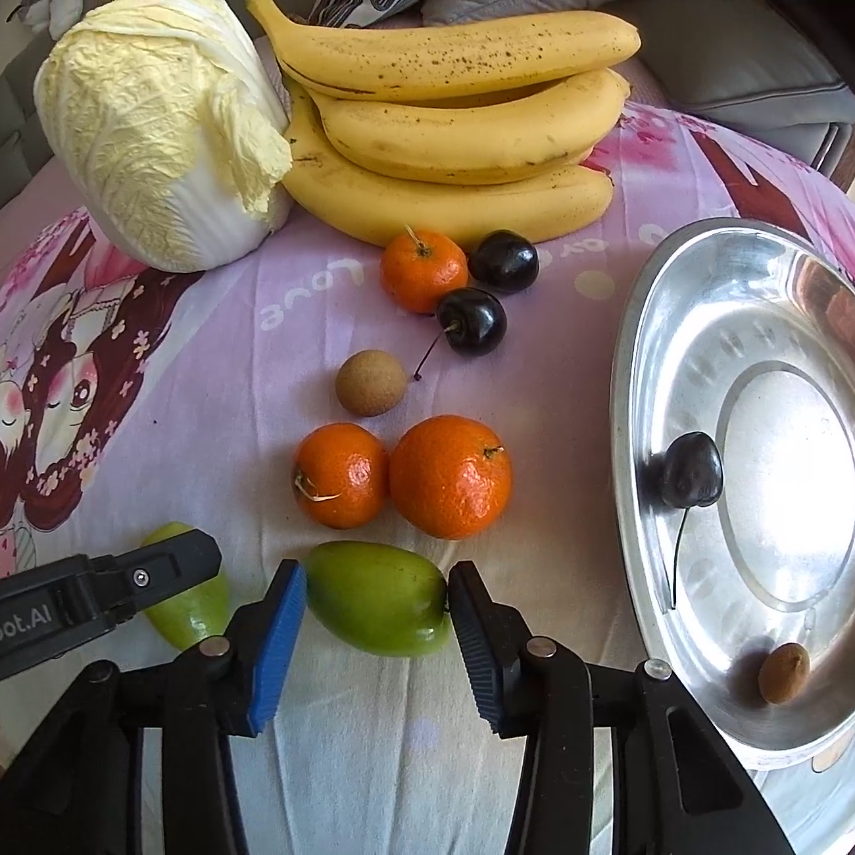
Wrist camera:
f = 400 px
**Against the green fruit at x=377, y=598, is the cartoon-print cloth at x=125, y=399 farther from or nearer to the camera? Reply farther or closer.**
Farther.

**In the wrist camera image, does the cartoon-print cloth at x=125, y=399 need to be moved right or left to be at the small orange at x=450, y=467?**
Right.

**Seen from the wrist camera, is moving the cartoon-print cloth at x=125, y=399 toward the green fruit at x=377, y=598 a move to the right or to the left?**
Right.

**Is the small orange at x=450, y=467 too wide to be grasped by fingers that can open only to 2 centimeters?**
Yep.

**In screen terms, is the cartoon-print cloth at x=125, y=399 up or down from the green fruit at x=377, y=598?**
Up.

